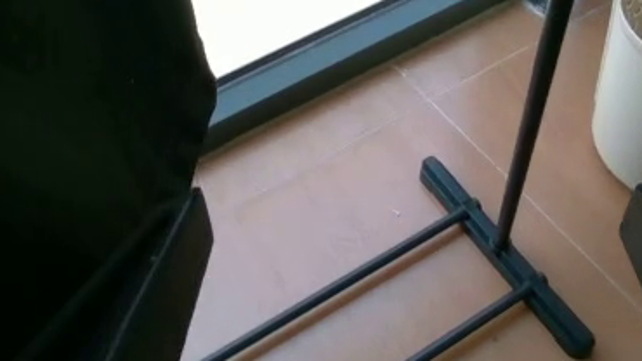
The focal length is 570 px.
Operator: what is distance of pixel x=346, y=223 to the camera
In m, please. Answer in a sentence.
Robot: From the look of it, pixel x=346, y=223 is 0.954 meters from the camera.
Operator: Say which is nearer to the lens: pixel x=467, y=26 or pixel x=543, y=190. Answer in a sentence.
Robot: Pixel x=467, y=26 and pixel x=543, y=190 differ in depth, and the closer of them is pixel x=543, y=190.
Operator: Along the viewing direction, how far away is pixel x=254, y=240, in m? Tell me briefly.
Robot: The camera sees pixel x=254, y=240 at a depth of 0.961 meters.
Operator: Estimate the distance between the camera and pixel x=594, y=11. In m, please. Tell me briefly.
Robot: The depth of pixel x=594, y=11 is 1.191 meters.
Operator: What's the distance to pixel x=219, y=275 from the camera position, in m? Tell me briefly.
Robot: Pixel x=219, y=275 is at a depth of 0.934 meters.
